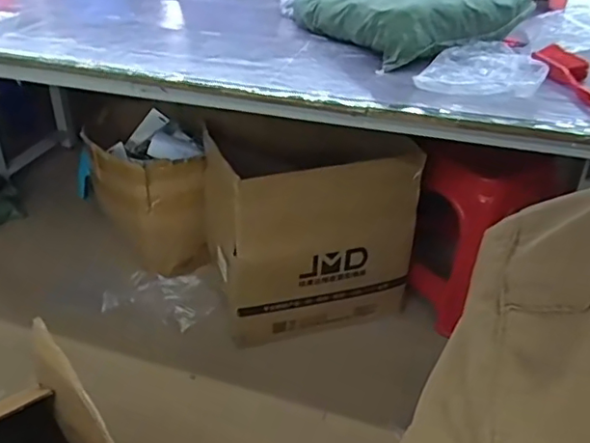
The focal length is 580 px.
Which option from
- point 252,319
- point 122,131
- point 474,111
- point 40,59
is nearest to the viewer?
point 474,111

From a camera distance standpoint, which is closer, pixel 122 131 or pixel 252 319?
pixel 252 319

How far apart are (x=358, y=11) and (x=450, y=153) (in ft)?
1.253

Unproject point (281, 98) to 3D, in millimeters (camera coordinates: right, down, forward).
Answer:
(-28, -244, 1150)

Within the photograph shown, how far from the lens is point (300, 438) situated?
4.460 feet

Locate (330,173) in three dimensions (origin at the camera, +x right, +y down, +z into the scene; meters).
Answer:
(0.078, -0.107, 1.288)

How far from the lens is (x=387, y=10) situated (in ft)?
4.043

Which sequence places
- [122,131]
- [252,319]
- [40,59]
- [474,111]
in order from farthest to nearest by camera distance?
[122,131], [252,319], [40,59], [474,111]

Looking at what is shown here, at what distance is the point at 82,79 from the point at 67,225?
84.4 centimetres

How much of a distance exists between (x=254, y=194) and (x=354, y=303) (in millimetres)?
445

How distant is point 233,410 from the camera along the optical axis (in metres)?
1.387

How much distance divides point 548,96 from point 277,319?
0.819 m

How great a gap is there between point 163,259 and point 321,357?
54.8cm

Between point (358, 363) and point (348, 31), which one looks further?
point (358, 363)

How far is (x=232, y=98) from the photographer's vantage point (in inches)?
46.79

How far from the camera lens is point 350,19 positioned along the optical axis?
4.291 ft

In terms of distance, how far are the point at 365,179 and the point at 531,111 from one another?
15.25 inches

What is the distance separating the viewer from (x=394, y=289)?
5.070 feet

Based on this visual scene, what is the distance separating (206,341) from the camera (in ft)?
5.114

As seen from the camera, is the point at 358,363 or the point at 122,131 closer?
the point at 358,363

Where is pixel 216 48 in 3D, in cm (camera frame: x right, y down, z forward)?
(-18.8, -41.3, 137.1)

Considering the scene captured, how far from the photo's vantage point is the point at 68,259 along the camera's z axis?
6.435 ft

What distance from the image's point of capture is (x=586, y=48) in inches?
49.17
